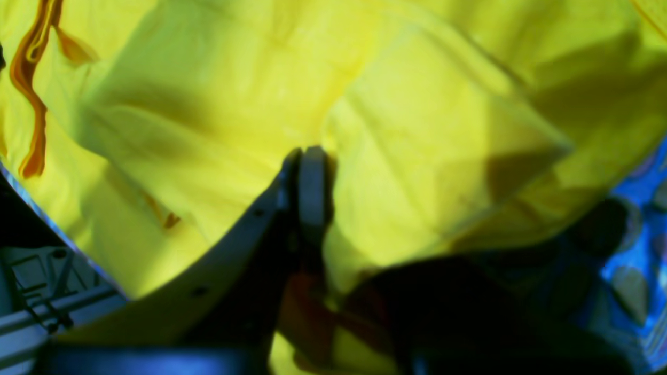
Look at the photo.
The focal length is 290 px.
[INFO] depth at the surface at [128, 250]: 7 in
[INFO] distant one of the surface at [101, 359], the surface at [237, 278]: The surface at [237, 278]
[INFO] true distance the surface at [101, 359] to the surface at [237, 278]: 1 in
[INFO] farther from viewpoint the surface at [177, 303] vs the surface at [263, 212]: The surface at [263, 212]
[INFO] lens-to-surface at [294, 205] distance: 4 in
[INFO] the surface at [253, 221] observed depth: 3 in
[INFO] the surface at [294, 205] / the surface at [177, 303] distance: 2 in
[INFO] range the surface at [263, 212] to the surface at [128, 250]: 5 in
